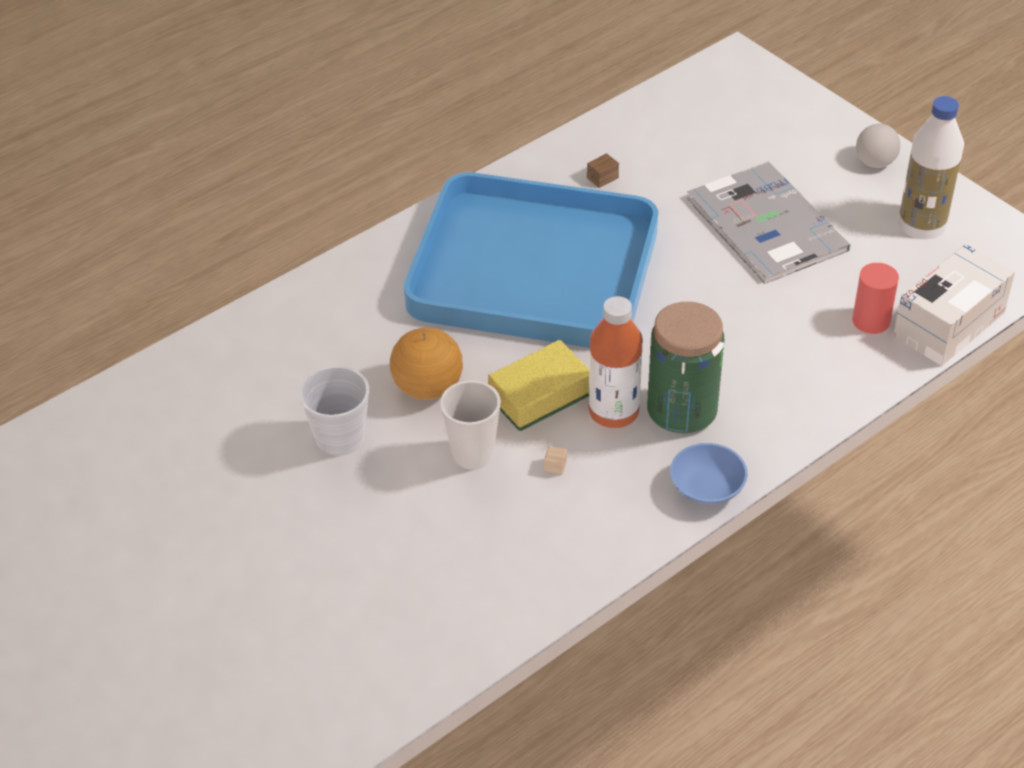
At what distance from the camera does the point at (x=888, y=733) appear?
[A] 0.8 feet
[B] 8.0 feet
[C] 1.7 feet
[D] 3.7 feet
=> B
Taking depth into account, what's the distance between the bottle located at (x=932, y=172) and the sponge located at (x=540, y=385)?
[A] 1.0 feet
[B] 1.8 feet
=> B
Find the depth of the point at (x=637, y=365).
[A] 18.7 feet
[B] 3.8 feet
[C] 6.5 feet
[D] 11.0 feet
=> C
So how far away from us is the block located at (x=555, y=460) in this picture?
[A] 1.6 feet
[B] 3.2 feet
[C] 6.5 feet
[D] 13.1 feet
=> C
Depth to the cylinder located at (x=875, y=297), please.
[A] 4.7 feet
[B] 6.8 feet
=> B
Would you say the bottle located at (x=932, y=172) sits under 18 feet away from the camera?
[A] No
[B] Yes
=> B
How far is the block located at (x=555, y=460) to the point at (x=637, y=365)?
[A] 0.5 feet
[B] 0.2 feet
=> A
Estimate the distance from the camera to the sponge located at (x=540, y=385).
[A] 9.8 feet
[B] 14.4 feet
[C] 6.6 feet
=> C
